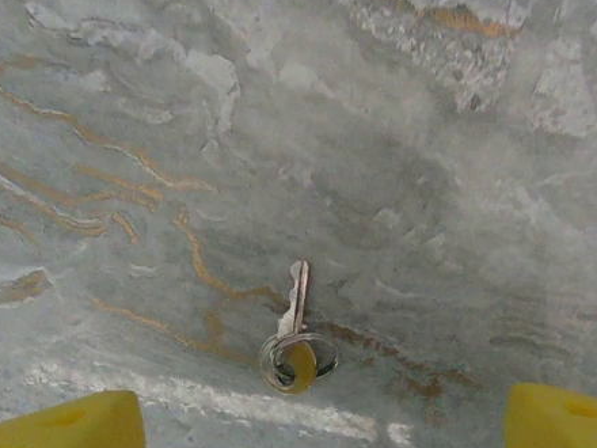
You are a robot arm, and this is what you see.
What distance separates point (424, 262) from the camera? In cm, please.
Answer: 11.5 centimeters
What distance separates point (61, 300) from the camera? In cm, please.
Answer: 12.9 centimeters
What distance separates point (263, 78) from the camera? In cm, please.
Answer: 11.6 centimeters
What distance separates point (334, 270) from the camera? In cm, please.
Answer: 11.8 centimeters
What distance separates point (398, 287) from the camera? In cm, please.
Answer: 11.7 centimeters
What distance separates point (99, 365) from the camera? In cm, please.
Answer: 13.0 centimeters
